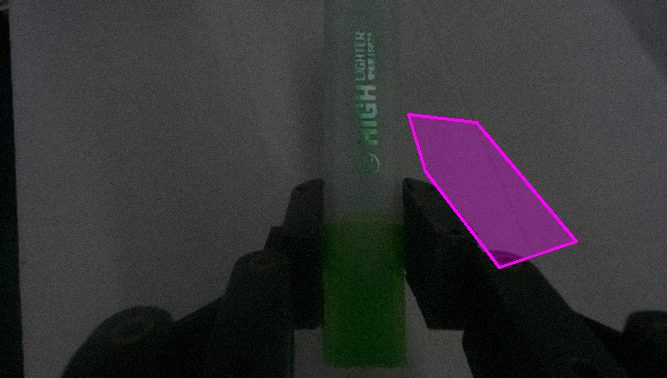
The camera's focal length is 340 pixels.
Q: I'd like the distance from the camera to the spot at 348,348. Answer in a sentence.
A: The spot at 348,348 appears at a camera distance of 0.078 meters.
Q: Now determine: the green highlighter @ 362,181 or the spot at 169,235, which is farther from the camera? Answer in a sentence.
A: Of the green highlighter @ 362,181 and the spot at 169,235, the camera is farther from the spot at 169,235.
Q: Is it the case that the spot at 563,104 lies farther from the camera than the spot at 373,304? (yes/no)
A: yes
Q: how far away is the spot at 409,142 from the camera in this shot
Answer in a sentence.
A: The distance between the lens and the spot at 409,142 is 0.148 meters.
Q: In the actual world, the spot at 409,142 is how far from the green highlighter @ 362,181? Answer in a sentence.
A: As the crow flies, the spot at 409,142 to the green highlighter @ 362,181 is 0.071 meters.
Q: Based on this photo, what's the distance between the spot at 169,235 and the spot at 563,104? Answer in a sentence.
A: Between the spot at 169,235 and the spot at 563,104, the distance is 0.179 meters.
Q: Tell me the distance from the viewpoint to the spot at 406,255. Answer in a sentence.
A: In this image, the depth of the spot at 406,255 is roughly 0.088 meters.
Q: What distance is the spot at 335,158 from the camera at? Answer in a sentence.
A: The distance from the camera to the spot at 335,158 is 0.086 meters.
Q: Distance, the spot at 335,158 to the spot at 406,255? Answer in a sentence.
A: The spot at 335,158 and the spot at 406,255 are 0.031 meters apart.
